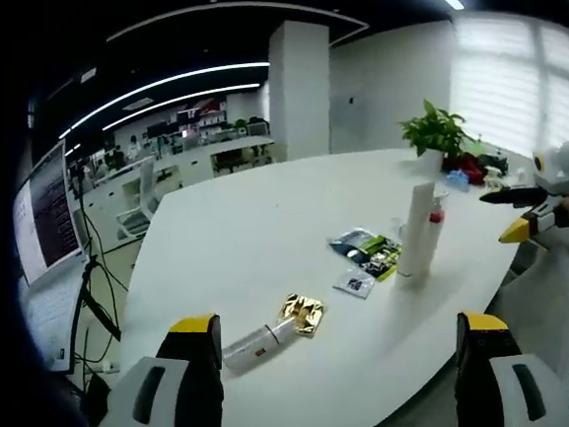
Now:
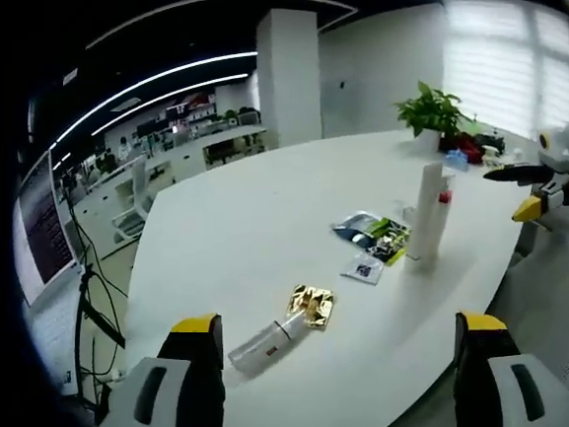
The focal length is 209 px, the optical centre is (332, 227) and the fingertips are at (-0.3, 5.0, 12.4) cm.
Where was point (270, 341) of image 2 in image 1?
[259, 343]
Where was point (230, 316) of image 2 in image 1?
[225, 317]
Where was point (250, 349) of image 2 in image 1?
[240, 349]
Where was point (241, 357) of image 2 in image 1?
[230, 355]
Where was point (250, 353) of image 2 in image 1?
[240, 353]
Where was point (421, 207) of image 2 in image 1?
[412, 226]
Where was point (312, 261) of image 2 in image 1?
[307, 273]
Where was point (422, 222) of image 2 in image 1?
[413, 240]
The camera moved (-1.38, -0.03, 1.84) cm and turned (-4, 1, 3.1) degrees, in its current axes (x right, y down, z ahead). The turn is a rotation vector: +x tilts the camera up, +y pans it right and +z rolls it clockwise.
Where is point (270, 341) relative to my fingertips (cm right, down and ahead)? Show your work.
Match in image 1: (259, 343)
Lens distortion: too large to triangulate
Estimated depth ≈ 22.2 cm
Right of the camera ≈ -7.6 cm
Down from the camera ≈ 14.1 cm
Offset = (right, down, depth) − fingertips = (-7.6, 14.1, 22.2) − (-0.3, 5.0, 12.4) = (-7.3, 9.1, 9.8) cm
If I closed now, would that point be between the fingertips? no
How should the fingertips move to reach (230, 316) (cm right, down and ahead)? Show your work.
Match in image 1: (225, 317)
Lens distortion: too large to triangulate
Estimated depth ≈ 27.7 cm
Right of the camera ≈ -15.9 cm
Down from the camera ≈ 13.9 cm
Offset = (right, down, depth) − fingertips = (-15.9, 13.9, 27.7) − (-0.3, 5.0, 12.4) = (-15.6, 8.9, 15.3) cm
If I closed now, would that point be between the fingertips? no
